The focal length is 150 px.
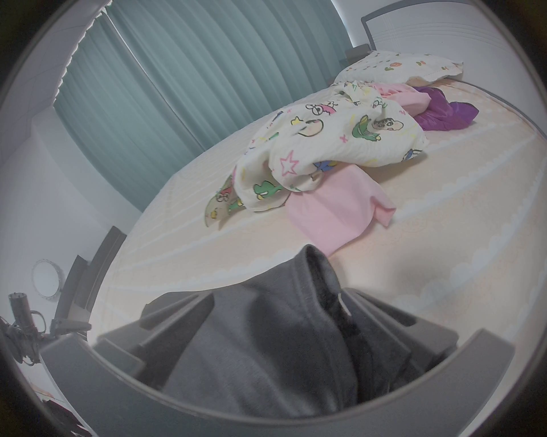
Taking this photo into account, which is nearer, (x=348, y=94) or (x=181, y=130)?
(x=348, y=94)

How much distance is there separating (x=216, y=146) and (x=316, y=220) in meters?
1.06

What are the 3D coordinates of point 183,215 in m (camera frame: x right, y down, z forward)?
(-0.248, -0.010, 0.369)

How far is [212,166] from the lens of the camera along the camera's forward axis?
0.56 metres

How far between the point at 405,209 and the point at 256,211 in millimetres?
181

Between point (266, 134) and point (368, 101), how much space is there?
6.52 inches

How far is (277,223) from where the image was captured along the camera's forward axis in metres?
0.18

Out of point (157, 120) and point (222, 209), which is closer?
point (222, 209)

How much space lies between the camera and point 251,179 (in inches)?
6.88

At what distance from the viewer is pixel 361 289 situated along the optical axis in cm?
9.8

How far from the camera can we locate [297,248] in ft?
0.49

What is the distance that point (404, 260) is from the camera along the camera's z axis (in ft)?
0.30

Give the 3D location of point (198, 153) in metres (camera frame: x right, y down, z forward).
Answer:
(-0.797, -0.695, 1.393)

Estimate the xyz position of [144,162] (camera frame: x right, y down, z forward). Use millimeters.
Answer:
(-1547, -680, 1359)

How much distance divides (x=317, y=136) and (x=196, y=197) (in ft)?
1.28

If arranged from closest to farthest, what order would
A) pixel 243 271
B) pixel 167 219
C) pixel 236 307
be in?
1. pixel 236 307
2. pixel 243 271
3. pixel 167 219

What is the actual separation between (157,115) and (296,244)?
70.45 inches

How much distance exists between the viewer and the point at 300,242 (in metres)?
0.15

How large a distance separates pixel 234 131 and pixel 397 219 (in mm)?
1513

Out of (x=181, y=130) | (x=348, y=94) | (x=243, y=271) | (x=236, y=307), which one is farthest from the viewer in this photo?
(x=181, y=130)

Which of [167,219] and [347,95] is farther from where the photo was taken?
[167,219]

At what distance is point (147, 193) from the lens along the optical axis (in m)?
1.69

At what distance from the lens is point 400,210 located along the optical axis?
118 mm
